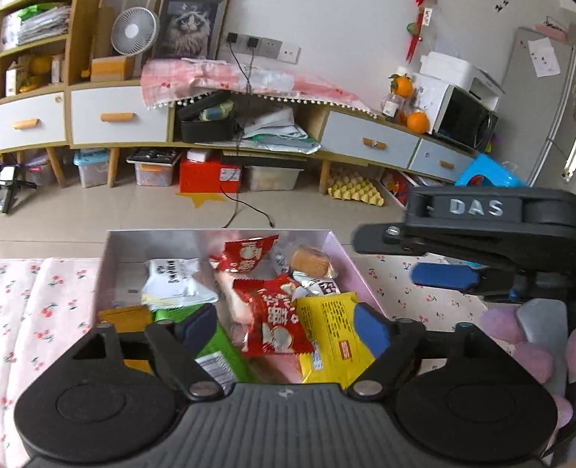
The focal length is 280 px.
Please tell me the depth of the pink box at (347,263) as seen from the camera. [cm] 29.9
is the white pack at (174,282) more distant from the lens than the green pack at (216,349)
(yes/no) Yes
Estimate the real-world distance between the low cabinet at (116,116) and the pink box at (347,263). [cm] 85.3
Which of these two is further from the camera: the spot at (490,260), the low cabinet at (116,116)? low cabinet at (116,116)
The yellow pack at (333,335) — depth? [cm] 19.6
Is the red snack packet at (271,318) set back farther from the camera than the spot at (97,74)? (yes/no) No
